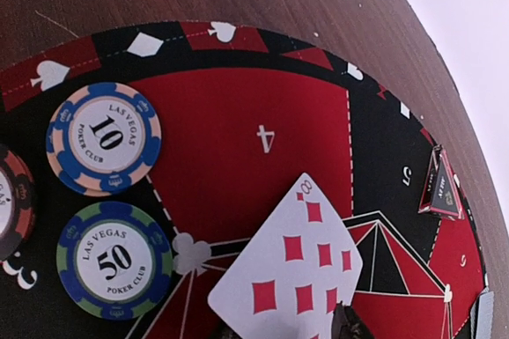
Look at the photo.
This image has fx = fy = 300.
Tell me the distance between the camera and the card at x=298, y=268. Roughly is fine. 112mm.
For the gripper to line up with the card at x=298, y=268, what vertical move in the gripper's frame is needed? Roughly is fine. Moving 3mm up aligns it.
